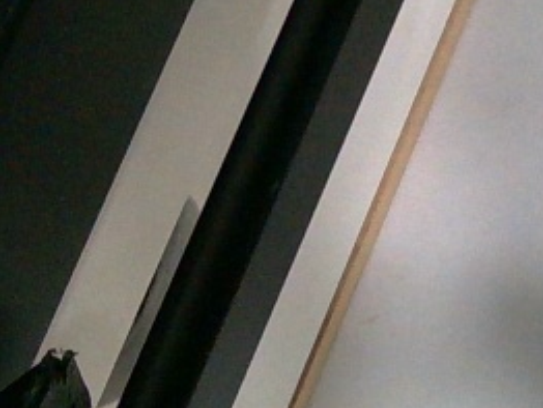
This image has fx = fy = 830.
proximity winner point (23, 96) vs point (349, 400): point (23, 96)
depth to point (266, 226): 9 centimeters
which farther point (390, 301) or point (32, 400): point (390, 301)
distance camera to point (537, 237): 24 centimeters
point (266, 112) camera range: 9 centimeters
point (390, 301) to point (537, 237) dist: 5 centimeters
